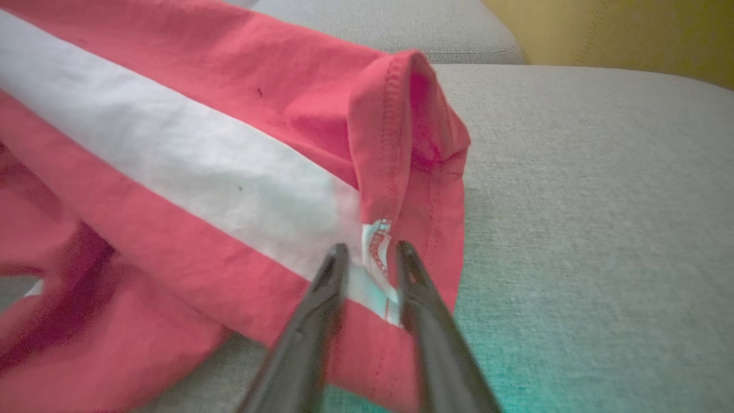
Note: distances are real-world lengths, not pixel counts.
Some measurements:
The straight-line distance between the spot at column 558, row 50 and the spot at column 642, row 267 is 18.2 inches.
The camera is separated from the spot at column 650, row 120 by 7.7 inches.
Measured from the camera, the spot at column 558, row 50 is 16.9 inches away.
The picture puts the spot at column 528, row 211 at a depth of 5.5 inches.
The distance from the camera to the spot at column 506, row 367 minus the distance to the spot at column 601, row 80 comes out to -5.8 inches.
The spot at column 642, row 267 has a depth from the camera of 4.7 inches.
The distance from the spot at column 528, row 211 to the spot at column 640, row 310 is 2.3 inches.
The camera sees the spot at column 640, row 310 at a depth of 4.3 inches.
